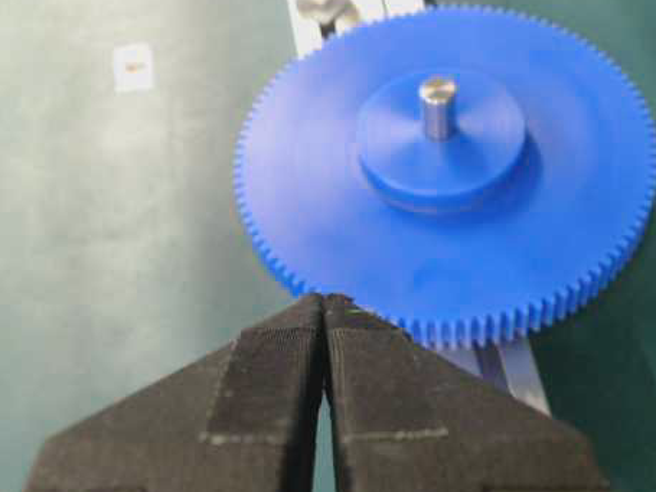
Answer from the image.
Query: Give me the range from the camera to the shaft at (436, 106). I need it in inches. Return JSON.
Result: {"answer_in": 12.2}
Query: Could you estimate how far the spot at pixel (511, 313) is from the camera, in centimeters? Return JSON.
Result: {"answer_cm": 29.3}
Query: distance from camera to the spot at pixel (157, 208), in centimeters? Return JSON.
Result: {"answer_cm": 40.5}
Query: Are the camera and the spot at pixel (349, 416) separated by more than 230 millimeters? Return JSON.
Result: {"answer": false}
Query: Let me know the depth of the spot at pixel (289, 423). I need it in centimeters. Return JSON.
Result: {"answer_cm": 10.0}
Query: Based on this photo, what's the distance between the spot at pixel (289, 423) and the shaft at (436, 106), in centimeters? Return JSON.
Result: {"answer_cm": 22.4}
